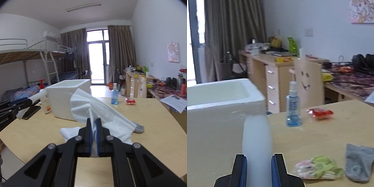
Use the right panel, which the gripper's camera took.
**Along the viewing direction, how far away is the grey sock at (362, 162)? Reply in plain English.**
About 0.352 meters.

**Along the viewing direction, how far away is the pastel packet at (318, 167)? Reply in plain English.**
About 0.349 meters.

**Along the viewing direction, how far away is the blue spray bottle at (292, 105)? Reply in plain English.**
About 0.563 meters.

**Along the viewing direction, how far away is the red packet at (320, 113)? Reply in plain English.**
About 0.609 meters.

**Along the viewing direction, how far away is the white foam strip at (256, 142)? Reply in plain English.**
About 0.133 meters.

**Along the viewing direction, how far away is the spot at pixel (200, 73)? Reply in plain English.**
About 3.635 meters.

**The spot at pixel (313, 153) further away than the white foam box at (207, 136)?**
yes

